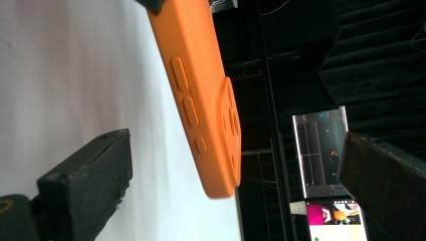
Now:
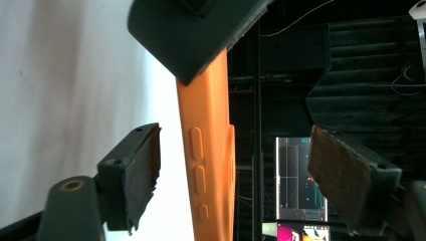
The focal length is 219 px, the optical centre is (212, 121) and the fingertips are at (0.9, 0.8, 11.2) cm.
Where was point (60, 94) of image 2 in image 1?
[56, 73]
